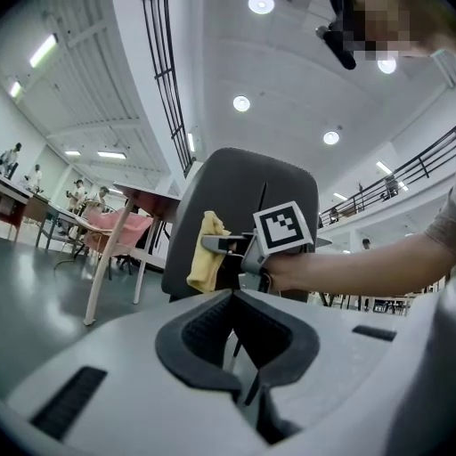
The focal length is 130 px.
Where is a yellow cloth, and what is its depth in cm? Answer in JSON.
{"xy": [207, 262], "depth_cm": 24.5}
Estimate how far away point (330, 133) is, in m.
3.121
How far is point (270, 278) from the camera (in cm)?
19.0
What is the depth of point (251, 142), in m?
5.738
